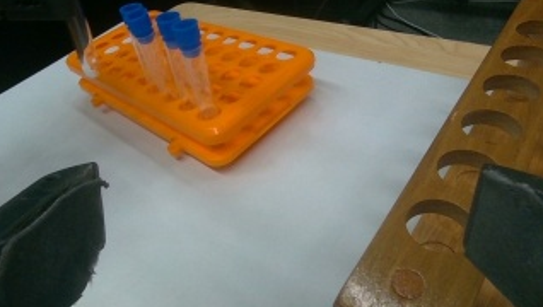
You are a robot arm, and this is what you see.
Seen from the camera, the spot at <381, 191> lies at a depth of 10 in.
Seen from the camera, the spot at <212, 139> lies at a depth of 10 in.
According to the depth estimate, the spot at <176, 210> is 11 in from the camera.
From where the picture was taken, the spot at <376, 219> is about 9 in away.
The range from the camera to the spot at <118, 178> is 12 in.
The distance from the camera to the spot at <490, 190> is 3 in.
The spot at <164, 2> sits 55 in from the camera.
